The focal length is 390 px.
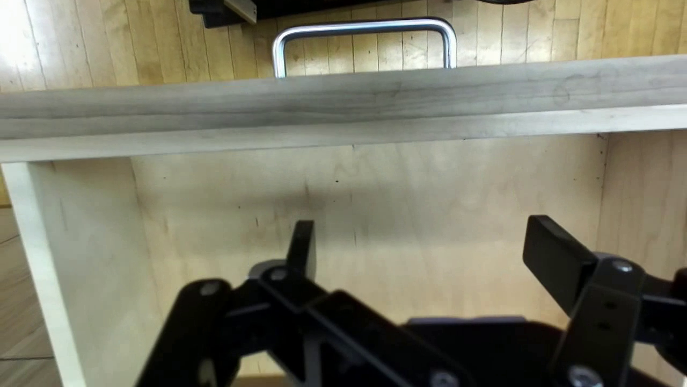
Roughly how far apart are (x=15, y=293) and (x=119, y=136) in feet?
1.599

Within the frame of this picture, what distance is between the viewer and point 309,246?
13.2 cm

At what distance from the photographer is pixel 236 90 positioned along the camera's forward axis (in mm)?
170

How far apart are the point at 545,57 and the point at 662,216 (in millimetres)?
814

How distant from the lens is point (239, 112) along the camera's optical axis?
17.3cm

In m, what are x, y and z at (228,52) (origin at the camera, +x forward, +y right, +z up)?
(0.933, -0.282, 0.325)

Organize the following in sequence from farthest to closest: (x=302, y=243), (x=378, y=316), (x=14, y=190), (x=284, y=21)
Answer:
1. (x=284, y=21)
2. (x=14, y=190)
3. (x=302, y=243)
4. (x=378, y=316)

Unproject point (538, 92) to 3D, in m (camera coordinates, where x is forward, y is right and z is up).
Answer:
(0.166, 0.081, 0.041)

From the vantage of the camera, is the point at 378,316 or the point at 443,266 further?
the point at 443,266

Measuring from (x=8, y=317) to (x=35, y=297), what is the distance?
4.5 centimetres

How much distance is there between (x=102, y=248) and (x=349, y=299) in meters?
0.220

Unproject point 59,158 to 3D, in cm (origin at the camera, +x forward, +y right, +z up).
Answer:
(19.2, -14.1, 1.5)

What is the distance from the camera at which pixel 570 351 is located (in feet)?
0.245

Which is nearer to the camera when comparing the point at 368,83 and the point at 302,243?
the point at 302,243

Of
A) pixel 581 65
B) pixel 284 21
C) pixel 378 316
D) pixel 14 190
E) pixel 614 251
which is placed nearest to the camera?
pixel 378 316

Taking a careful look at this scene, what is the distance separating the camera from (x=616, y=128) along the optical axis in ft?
0.559

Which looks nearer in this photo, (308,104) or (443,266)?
(308,104)

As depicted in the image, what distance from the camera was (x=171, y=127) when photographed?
0.176 meters

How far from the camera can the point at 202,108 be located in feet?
0.563

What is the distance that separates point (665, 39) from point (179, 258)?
1.129 meters

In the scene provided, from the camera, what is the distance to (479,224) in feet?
0.965

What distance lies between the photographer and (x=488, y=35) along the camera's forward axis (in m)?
0.916
